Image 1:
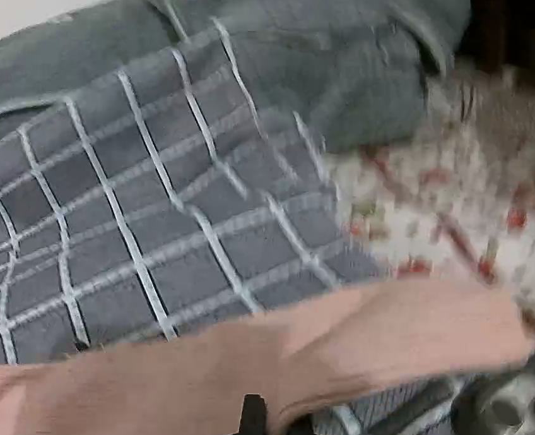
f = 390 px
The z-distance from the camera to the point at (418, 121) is 34.3 cm.
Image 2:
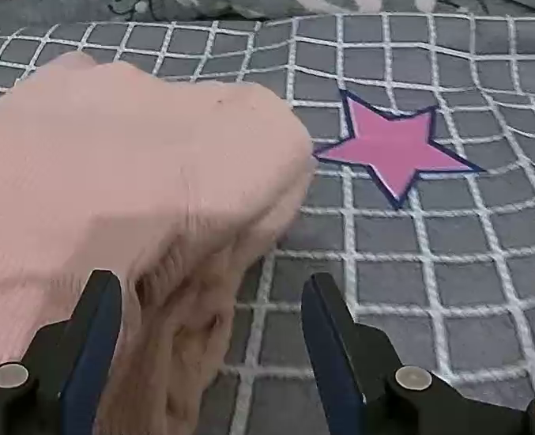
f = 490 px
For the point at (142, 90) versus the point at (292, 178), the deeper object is the point at (142, 90).
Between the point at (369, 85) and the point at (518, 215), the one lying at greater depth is the point at (369, 85).
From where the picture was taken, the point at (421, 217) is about 28.5 cm away.
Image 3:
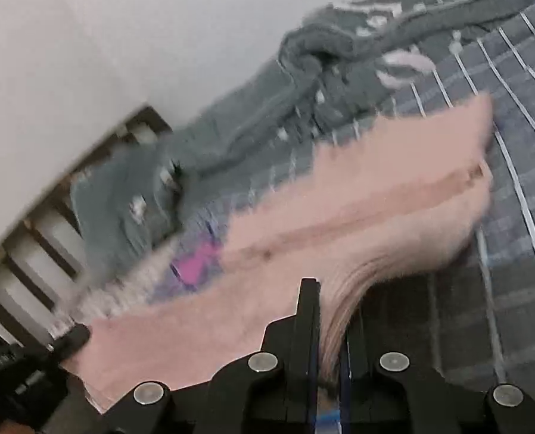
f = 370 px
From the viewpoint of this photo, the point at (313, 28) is 60.0 cm away.
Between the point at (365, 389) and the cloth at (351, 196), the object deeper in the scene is the cloth at (351, 196).
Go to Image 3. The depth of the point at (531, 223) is 21.1 cm.
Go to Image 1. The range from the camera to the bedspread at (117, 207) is 27.1 cm.
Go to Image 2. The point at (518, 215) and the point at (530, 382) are 12.1 cm apart.
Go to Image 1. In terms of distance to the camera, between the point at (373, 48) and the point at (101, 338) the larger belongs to the point at (373, 48).
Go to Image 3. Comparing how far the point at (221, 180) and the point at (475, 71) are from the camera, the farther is the point at (221, 180).
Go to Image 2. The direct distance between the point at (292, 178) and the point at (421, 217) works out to 9.1 cm.
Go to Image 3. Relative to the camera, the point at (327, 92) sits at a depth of 62.2 cm.
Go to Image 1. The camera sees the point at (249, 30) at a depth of 29.0 cm.
